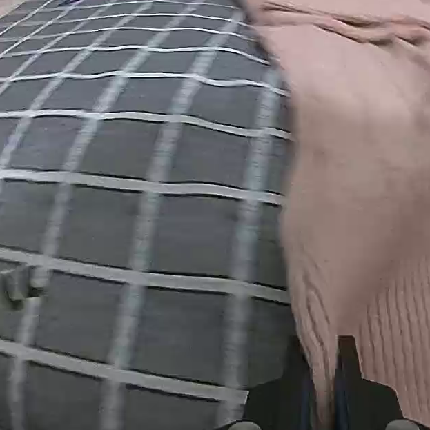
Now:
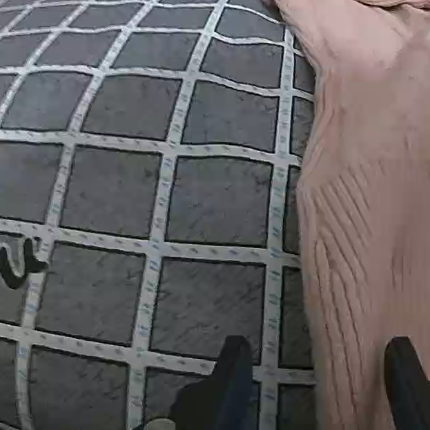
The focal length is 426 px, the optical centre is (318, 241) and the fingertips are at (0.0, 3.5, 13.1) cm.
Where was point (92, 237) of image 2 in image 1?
[82, 266]
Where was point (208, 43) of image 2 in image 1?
[195, 86]
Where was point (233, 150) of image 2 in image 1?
[209, 188]
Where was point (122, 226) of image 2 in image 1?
[109, 257]
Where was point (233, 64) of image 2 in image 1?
[216, 106]
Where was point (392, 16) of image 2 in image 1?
[381, 50]
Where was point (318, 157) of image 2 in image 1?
[297, 194]
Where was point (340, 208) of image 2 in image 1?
[319, 245]
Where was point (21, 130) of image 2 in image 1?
[24, 169]
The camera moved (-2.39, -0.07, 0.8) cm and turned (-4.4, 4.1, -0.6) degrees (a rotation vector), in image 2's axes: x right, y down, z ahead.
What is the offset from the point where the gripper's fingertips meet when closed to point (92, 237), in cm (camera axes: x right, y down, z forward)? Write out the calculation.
In image 1: (82, 266)
Lens distortion: too large to triangulate
Depth by eye ~ 13.6 cm
Right of the camera ~ -8.0 cm
Down from the camera ~ -0.2 cm
Offset = (right, down, depth) - fingertips = (-8.0, -0.2, 13.6) - (0.0, 3.5, 13.1) = (-8.0, -3.7, 0.5) cm
Would the fingertips close on that exact spot? no
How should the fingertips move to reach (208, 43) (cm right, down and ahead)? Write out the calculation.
In image 1: (195, 86)
Lens distortion: large, but it has little effect on this depth
With the camera's turn undone = (195, 86) rotated by (4.4, -4.1, 0.6) degrees = (158, 42)
Shift in x = 158 - 208 = -50 px
Pixels from centre = 158 - 318 = -160 px
Depth = (focal length * move right - pixels from centre * move ahead) / shift = (426 * (-2.39) - (-160) * 0.8) / (-50) = (-1018.14 - (-128)) / (-50) = -890.14 / (-50) = 17.8 cm
Right of the camera ~ -5.1 cm
Down from the camera ~ -9.2 cm
Offset = (right, down, depth) - fingertips = (-5.1, -9.2, 17.8) - (0.0, 3.5, 13.1) = (-5.1, -12.7, 4.7) cm
Would the fingertips close on that exact spot? no
